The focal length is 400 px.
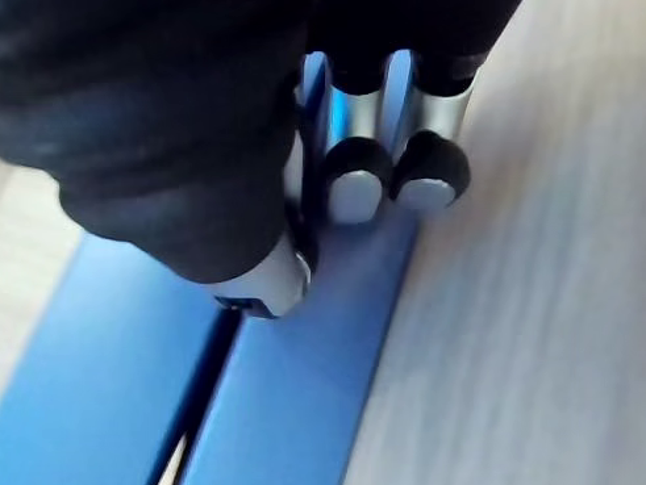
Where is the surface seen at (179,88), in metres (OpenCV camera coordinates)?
(-0.018, -0.020, 0.049)

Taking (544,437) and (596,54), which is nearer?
(544,437)

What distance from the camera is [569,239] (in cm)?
10.0

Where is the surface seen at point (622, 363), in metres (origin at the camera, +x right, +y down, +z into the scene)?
(0.058, 0.024, 0.081)

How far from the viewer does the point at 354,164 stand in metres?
0.093

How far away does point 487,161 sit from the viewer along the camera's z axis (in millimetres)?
133

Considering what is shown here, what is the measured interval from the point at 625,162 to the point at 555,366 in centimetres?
4.9

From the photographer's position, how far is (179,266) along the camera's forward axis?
7.0cm

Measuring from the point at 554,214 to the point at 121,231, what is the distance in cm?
10.2

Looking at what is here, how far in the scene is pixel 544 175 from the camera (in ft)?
0.373

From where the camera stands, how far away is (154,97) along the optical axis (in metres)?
0.050

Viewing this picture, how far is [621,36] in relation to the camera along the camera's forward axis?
10.8 centimetres

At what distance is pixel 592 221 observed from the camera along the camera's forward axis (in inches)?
3.81

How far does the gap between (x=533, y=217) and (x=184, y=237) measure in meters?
0.093

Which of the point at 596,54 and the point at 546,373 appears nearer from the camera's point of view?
the point at 546,373

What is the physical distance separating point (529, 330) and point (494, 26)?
68 mm

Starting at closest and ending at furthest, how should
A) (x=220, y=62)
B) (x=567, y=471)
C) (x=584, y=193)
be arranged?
(x=220, y=62) → (x=567, y=471) → (x=584, y=193)

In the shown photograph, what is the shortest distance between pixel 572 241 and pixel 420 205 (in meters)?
0.036

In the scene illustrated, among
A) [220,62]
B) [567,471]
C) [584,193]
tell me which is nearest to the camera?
[220,62]

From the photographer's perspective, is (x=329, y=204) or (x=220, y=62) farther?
(x=329, y=204)

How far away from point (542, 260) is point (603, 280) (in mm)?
15

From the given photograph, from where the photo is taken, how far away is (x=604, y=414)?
8.0cm

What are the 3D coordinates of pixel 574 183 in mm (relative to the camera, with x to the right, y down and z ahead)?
(63, -15, 105)
